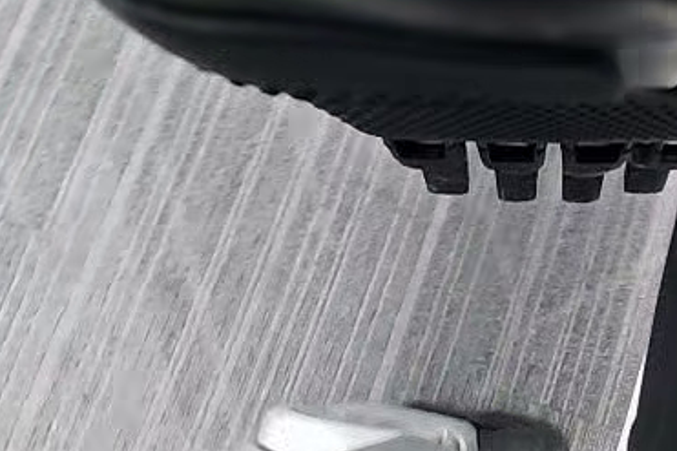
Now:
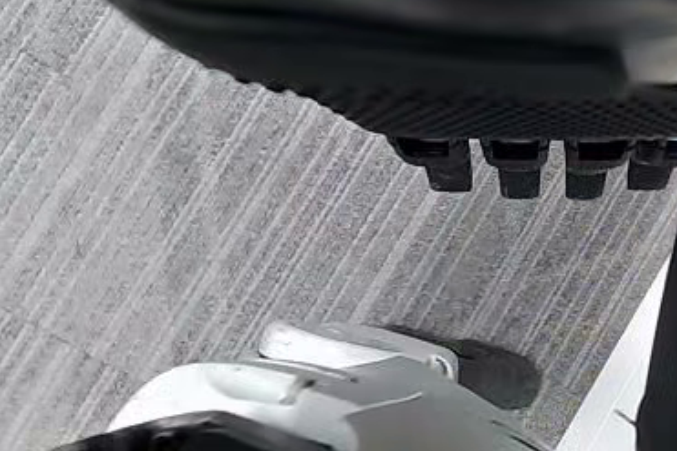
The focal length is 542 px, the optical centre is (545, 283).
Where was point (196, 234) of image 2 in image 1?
[197, 357]
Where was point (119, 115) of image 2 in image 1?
[102, 259]
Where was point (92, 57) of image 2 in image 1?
[67, 209]
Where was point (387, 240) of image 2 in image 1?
[387, 317]
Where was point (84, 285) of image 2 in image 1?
[96, 434]
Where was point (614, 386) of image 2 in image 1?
hidden
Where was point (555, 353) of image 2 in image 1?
[581, 392]
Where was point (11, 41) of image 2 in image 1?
out of view
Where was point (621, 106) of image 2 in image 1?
on the gripper
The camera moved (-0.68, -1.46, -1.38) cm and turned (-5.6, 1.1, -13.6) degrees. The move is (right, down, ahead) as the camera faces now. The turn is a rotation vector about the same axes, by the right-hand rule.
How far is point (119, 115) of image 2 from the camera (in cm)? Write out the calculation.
Same point in image 1: (102, 259)
Lens distortion: small
With the camera's turn undone = (102, 259) rotated by (5.6, -1.1, 13.6) degrees = (101, 96)
Shift in y = 96 − 115 = -19 px
Pixels from centre = 96 − 283 = -187 px
Depth = (focal length × move down − pixels from centre × move ahead) ÷ shift = (542 × (-1.46) − (-187) × (-1.38)) ÷ (-19) = (-791.32 − 258.06) ÷ (-19) = -1049.38 ÷ (-19) = 55.2 cm
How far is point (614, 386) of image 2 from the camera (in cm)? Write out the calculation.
Same point in image 1: hidden, so can't triangulate
Depth ≈ 59.5 cm
